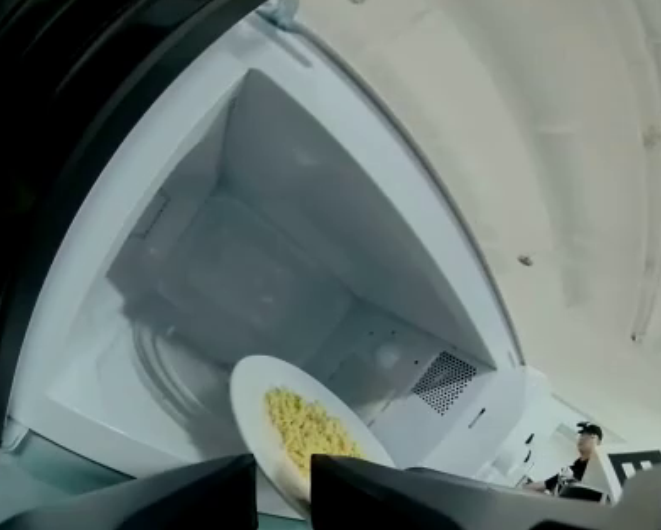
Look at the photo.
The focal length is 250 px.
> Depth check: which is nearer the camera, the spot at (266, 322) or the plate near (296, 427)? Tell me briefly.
The plate near (296, 427).
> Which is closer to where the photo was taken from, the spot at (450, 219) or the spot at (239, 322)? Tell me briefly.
That's the spot at (450, 219).
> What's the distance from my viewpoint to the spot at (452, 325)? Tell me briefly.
Its depth is about 221 mm.
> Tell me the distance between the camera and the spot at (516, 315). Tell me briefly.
It's about 197 mm away.
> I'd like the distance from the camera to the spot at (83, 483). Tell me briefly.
About 66 mm from the camera.
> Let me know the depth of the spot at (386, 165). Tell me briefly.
About 128 mm from the camera.
